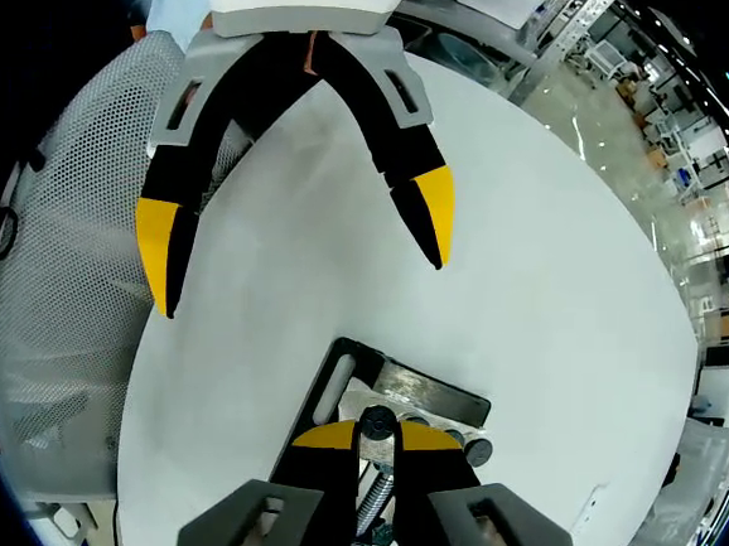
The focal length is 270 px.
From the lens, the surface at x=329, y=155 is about 220 mm away.
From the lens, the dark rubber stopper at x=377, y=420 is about 110 mm away.
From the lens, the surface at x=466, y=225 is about 219 mm away.
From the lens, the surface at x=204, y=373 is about 166 mm away.
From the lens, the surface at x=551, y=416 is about 188 mm away.
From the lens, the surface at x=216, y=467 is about 148 mm away.
